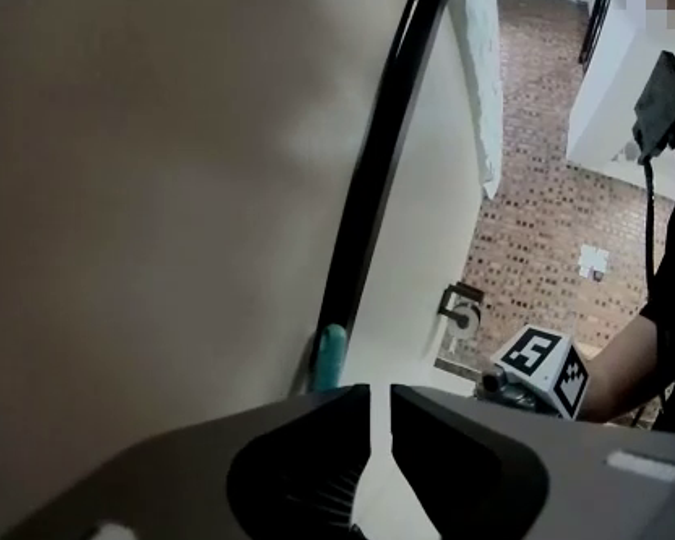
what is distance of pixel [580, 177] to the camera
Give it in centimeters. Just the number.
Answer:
163.2
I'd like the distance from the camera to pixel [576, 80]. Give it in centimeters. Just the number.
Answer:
152.2
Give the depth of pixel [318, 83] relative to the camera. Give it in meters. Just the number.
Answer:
0.133
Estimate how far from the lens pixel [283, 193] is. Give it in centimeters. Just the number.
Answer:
14.0
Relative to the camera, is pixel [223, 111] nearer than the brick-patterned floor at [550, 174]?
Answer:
yes
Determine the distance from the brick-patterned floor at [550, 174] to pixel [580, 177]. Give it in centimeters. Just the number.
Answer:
32.6
